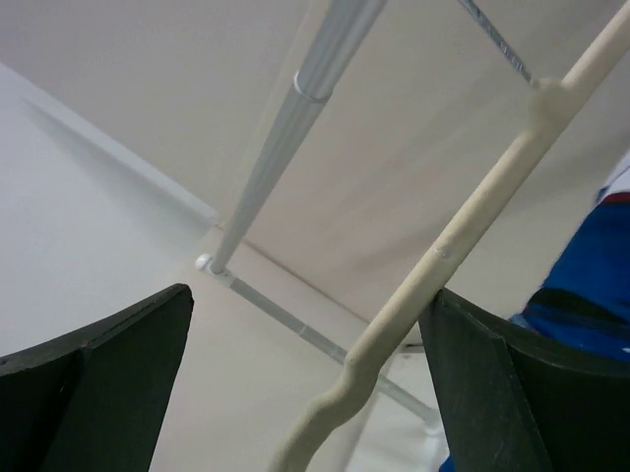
(1) Report the depth value at point x=308, y=97.
(a) 9 cm
(b) 4 cm
(c) 20 cm
Solution: (c)
(2) What's the distance to point x=614, y=114 from the camera position?
(a) 32 cm
(b) 55 cm
Solution: (a)
(3) how far apart point x=207, y=101 and point x=308, y=97
(a) 46 cm
(b) 27 cm
Solution: (a)
(4) quick check: point x=354, y=453 or point x=501, y=252 closer to cam?
(a) point x=501, y=252
(b) point x=354, y=453
Solution: (a)
(5) Which is at a greater distance from the camera, point x=38, y=267 or point x=207, y=101?
(a) point x=38, y=267
(b) point x=207, y=101
Solution: (a)
(6) distance camera point x=232, y=414
(a) 48 cm
(b) 84 cm
(c) 256 cm
(d) 146 cm
Solution: (b)
